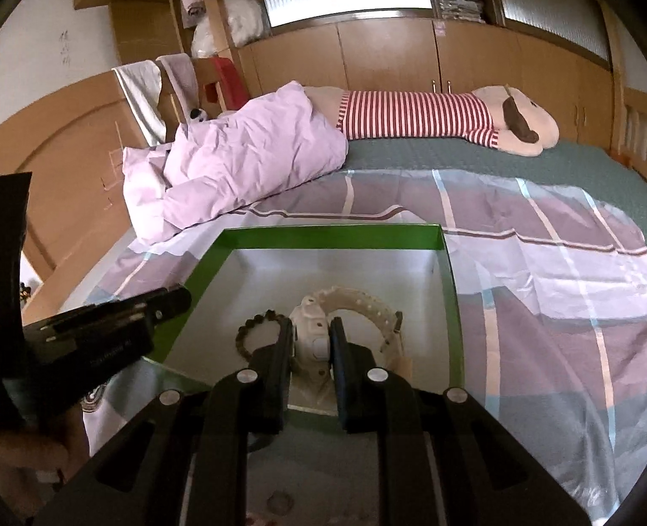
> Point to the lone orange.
I can't see the lone orange here.
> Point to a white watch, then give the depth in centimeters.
(313, 336), 11.0 centimetres
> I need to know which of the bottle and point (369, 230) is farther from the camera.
I can't see the bottle here.
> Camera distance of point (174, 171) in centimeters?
51.3 centimetres
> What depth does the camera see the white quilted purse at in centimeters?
No white quilted purse in view, so I can't say.
